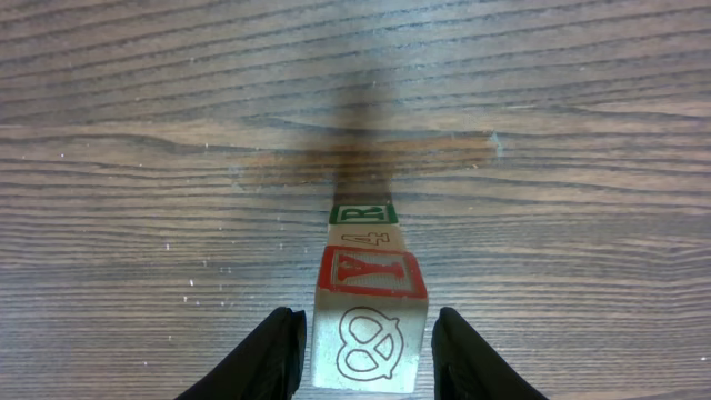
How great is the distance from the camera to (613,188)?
0.580 feet

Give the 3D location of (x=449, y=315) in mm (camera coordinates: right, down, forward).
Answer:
(22, 27, 87)

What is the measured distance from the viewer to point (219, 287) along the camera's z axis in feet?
0.63

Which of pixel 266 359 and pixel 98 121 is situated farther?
pixel 98 121

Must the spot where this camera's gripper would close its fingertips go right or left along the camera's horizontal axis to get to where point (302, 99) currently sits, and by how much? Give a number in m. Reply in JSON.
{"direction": "left", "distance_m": 0.024}

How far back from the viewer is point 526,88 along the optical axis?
164 millimetres

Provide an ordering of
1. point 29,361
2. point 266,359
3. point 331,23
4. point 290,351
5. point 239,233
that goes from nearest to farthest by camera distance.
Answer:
point 266,359 → point 290,351 → point 331,23 → point 239,233 → point 29,361

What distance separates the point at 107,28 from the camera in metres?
0.16

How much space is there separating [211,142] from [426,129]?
10.2 cm

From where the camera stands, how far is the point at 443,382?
0.285ft

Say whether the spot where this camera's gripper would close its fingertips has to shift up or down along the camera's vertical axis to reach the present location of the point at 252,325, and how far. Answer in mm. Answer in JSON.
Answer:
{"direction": "down", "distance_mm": 35}

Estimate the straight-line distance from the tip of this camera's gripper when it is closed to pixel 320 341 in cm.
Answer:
1.0

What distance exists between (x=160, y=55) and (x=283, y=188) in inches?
3.19

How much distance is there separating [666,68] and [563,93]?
0.05 m

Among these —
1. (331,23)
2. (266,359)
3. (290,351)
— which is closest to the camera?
(266,359)

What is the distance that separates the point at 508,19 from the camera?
0.16 metres

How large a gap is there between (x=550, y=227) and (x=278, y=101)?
14.8cm

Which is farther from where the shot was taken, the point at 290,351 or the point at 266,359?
the point at 290,351

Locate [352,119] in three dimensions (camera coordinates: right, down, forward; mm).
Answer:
(-2, -38, 168)

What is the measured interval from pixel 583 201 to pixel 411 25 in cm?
12.0

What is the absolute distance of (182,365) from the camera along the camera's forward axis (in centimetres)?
20.7

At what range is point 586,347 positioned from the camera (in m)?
0.20

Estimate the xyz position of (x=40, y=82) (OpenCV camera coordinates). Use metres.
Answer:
(-0.146, -0.054, 0.164)

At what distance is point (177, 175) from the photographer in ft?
0.58

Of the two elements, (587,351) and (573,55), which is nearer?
(573,55)

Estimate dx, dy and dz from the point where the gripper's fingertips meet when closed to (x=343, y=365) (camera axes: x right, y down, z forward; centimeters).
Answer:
(-0.3, 1.0, 0.1)
